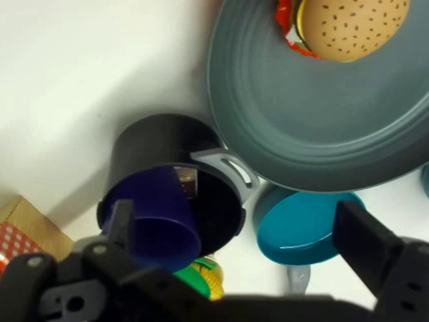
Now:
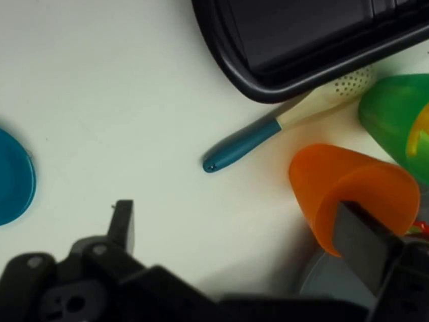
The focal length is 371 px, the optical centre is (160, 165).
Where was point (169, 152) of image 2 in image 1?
out of view
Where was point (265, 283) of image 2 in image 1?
[184, 88]
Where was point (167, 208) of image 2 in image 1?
[28, 5]
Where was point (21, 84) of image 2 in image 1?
out of view
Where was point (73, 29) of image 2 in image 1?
out of view
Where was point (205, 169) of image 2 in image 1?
out of view
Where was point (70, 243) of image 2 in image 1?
out of view
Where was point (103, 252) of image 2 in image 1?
on the gripper
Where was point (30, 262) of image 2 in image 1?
on the gripper
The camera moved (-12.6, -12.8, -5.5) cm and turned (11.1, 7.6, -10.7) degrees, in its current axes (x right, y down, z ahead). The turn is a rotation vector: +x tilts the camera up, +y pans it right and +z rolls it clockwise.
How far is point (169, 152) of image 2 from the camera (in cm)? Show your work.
Same point in image 1: out of view, so can't triangulate
Depth by eye ≈ 32.4 cm
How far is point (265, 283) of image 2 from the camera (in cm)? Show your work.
Same point in image 1: (184, 88)
Lens distortion: small
Without the rotation = (184, 88) rotated by (-11.1, -7.6, 10.7) degrees = (142, 162)
Parallax in x = 142 − 265 = -123 px
Pixels from centre = 142 − 160 = -18 px
Depth = (focal length × move right − pixels from centre × move ahead) ÷ parallax = (371 × (-12.6) − (-18) × (-5.5)) ÷ (-123) = (-4674.6 − 99) ÷ (-123) = -4773.6 ÷ (-123) = 38.8 cm
